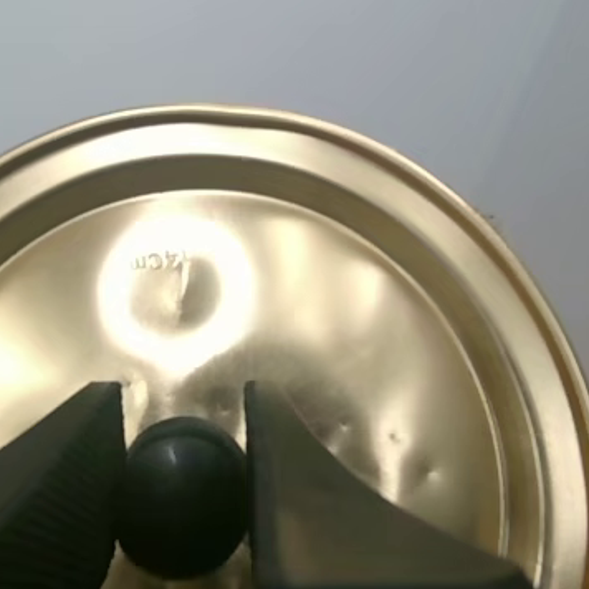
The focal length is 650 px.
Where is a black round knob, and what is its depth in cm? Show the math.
Location: (181, 505)
Edge pixels: (181, 417), (181, 578)
Apparent span = 578 - 417 = 161 px
Actual span ~ 2.7 cm
Depth = focal length * actual span / apparent span = 650 * 2.7 / 161 = 10.9 cm
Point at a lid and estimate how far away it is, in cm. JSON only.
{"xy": [192, 252], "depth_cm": 14.5}
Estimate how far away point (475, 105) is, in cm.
50.0
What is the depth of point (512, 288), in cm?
13.6
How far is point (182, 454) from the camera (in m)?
0.113
